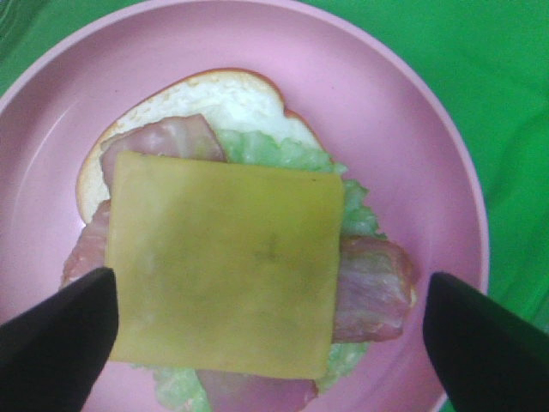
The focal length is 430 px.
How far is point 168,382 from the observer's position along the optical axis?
0.548 ft

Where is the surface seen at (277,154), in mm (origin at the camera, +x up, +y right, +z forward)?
(14, 1, 165)

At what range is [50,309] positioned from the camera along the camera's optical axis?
0.299ft

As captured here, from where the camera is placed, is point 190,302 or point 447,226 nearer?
point 190,302

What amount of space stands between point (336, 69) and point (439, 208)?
0.070m

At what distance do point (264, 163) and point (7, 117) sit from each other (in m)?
0.094

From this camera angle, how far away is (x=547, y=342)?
0.276ft

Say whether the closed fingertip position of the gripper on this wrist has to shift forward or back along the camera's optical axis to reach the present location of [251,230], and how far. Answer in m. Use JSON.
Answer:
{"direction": "forward", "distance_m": 0.033}

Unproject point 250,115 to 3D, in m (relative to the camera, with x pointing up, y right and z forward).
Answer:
(0.029, -0.010, 0.168)

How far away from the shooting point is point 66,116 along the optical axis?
0.559ft

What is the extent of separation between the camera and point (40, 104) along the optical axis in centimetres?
16.3

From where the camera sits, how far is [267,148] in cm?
16.5

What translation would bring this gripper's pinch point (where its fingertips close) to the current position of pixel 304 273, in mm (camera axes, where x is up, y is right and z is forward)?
(1, 11, 37)

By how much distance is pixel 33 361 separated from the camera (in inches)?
3.12

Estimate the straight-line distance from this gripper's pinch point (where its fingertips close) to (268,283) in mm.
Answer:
35

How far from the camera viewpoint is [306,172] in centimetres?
15.8

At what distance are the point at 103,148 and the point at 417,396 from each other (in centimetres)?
15.7

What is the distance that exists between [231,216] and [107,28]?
0.081 meters

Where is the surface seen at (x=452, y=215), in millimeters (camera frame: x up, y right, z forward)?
(-10, 72, 174)

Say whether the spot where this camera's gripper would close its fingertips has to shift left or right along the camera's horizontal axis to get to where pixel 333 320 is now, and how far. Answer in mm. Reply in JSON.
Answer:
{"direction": "right", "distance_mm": 22}

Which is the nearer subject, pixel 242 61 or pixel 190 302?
pixel 190 302

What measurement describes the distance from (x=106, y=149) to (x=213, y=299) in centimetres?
6.6

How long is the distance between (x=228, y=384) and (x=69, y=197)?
96mm

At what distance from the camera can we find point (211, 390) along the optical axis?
158mm
